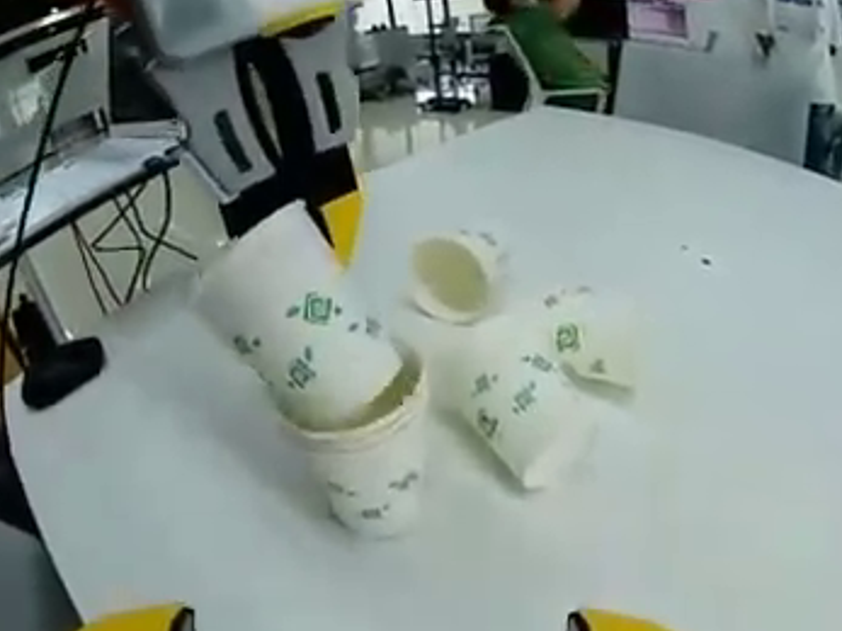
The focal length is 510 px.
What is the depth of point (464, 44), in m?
3.91
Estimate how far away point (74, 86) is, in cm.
428.9
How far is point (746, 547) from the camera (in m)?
0.22
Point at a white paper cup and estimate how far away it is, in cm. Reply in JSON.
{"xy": [457, 268], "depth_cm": 40.4}
